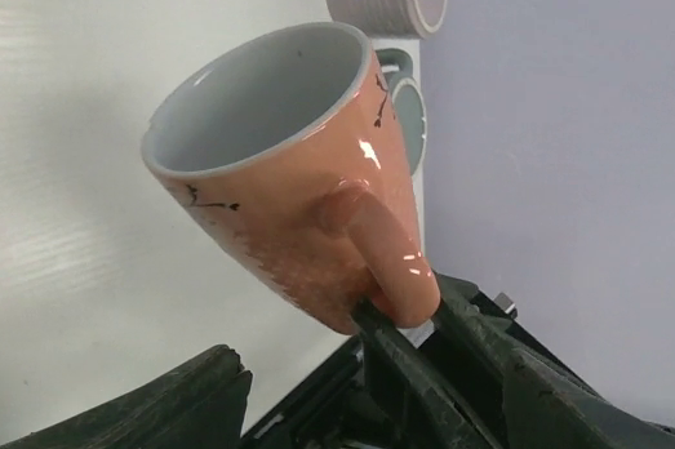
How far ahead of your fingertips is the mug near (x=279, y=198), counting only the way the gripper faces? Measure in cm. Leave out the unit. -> 4.2
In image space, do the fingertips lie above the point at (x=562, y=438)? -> yes
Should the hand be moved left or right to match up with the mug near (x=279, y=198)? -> left
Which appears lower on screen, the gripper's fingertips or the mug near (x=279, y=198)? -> the gripper's fingertips
